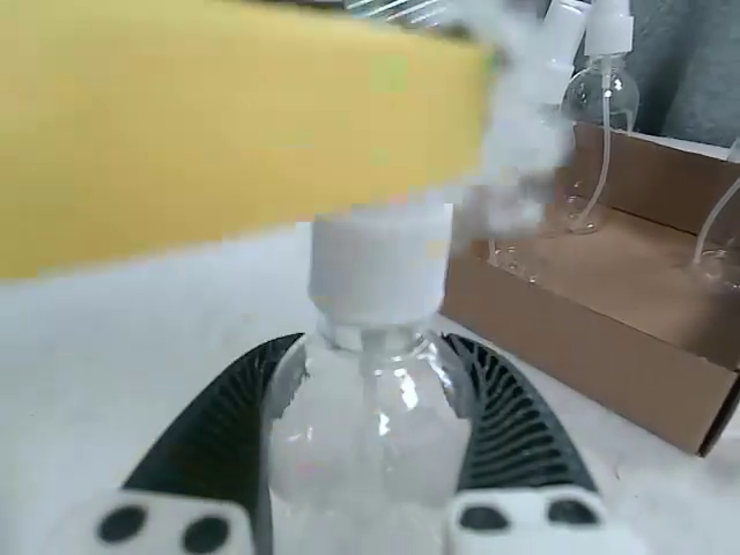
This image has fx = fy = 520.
**Along the viewing direction, how far away is point [563, 285], in centimeters?**
33.5 centimeters

**What is the distance between point [563, 285] and point [337, 245], measured point to point, in centimeters?**
27.2 centimeters

**How much distance separates the camera from point [86, 318], in centimeters?**
32.0 centimeters

**Give an estimate of the distance between point [695, 221] and point [402, 479]. (in centimeters)**
33.6 centimeters

**Depth to point [337, 245], please. (in centimeters)**
9.3 centimeters

**checking depth order, point [402, 479] or point [702, 480] nearer the camera?**
point [402, 479]

**How far off is point [30, 481] from whoever took this picture, in centimeters?**
23.5 centimeters

**Is distance camera to point [695, 221] smaller than 50 centimeters? True or false?**
true

